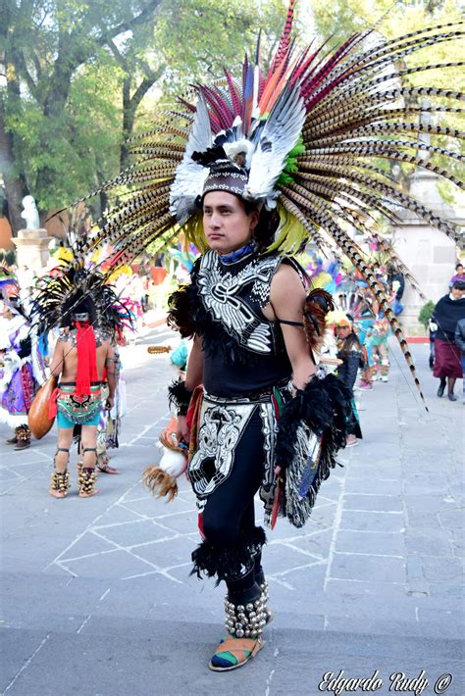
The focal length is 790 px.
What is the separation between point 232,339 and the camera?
340 centimetres

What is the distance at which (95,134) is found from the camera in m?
21.8

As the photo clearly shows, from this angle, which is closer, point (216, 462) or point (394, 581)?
point (216, 462)

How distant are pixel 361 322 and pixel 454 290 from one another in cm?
149

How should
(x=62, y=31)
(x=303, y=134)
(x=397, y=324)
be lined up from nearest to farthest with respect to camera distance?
1. (x=397, y=324)
2. (x=303, y=134)
3. (x=62, y=31)

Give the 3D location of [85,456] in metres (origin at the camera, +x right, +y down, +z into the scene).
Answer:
(-1.21, 0.90, 6.51)

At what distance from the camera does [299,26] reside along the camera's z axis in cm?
2275

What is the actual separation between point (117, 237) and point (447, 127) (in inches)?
59.7

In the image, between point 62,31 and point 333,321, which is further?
point 62,31

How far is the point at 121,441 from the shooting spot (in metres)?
8.53

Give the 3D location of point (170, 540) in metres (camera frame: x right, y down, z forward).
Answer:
(-0.42, 1.30, 5.30)

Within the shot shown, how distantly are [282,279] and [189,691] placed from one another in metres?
1.74

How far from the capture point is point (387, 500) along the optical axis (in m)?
6.28

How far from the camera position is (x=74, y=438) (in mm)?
6863

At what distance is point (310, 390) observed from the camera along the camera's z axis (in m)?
3.22

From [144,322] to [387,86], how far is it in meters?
17.1

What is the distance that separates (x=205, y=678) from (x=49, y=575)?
5.02 feet

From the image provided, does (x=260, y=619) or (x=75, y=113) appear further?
(x=75, y=113)

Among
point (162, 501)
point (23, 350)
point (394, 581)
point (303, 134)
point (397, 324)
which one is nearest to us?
point (397, 324)

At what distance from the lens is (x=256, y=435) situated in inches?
133

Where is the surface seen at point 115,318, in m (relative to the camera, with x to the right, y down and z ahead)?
(-1.02, -0.26, 6.87)

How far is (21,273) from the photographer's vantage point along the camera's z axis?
48.8ft

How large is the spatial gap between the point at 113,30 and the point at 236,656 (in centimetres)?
2024
